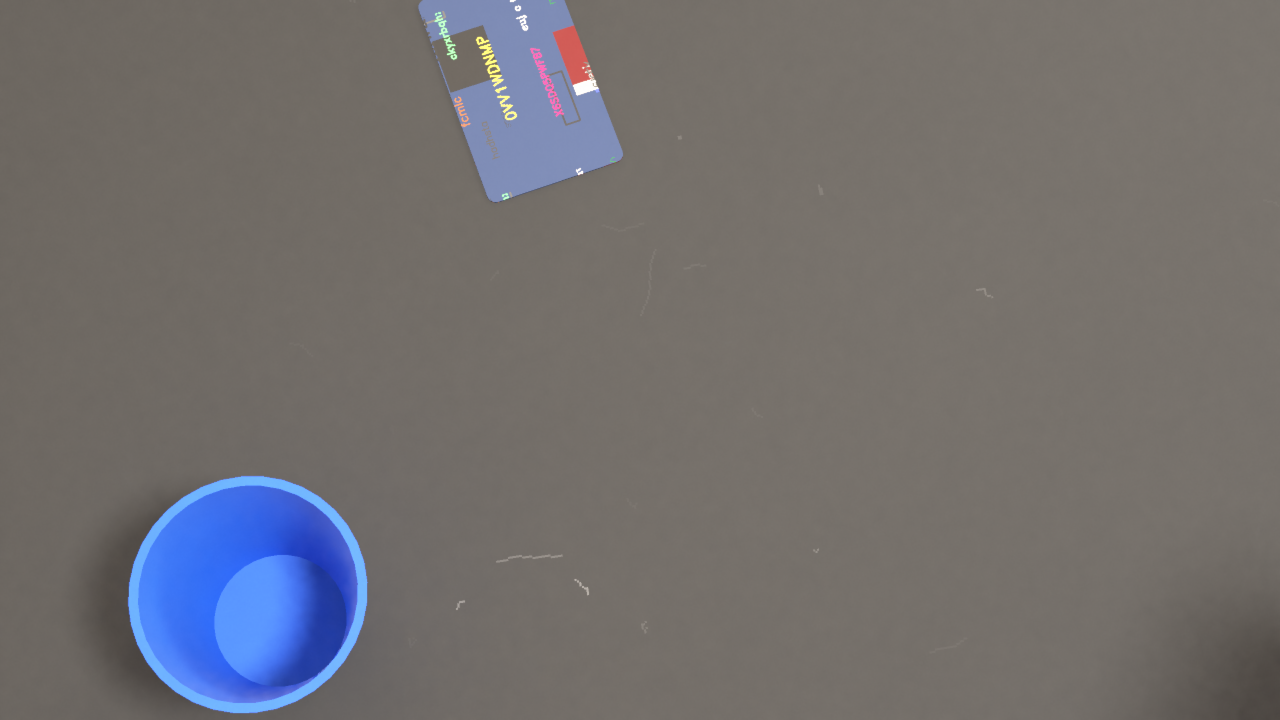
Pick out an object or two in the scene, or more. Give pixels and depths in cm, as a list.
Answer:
- cup (247, 594): 73.1 cm

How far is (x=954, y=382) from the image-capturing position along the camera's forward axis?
76.4cm

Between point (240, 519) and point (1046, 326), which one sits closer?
point (240, 519)

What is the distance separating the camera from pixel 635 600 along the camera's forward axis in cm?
74.0

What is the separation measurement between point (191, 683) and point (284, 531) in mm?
71

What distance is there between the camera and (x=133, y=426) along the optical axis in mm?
747

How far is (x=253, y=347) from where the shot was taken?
75.6 cm

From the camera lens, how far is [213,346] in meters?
0.756

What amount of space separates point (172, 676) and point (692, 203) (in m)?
0.264

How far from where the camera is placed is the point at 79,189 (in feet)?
2.517

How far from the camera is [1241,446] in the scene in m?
0.763

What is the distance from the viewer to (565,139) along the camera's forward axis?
2.555 ft

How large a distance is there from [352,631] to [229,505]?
0.206ft

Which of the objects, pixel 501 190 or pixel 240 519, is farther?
pixel 501 190

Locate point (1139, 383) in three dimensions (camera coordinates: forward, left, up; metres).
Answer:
(0.767, -0.186, -0.009)

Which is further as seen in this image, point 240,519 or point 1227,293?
point 1227,293

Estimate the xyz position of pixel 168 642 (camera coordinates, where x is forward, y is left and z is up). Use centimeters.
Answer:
(66.9, 15.3, -9.2)

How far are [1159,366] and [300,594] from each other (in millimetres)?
327
